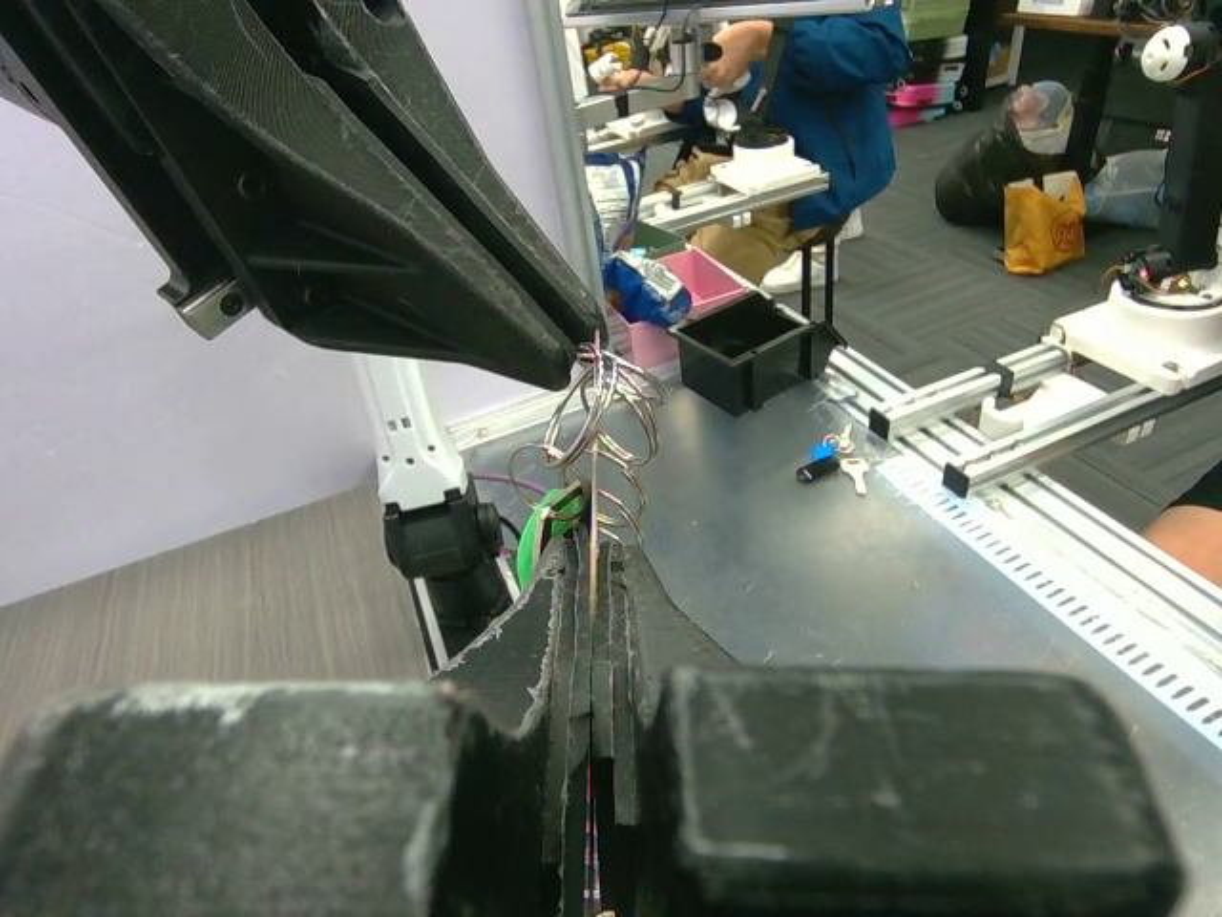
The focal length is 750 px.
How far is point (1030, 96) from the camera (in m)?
2.77
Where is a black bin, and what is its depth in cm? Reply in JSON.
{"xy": [766, 362], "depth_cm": 84.5}
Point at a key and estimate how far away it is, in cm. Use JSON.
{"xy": [854, 467], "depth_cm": 76.6}
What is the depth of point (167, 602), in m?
0.75
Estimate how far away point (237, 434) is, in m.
0.81
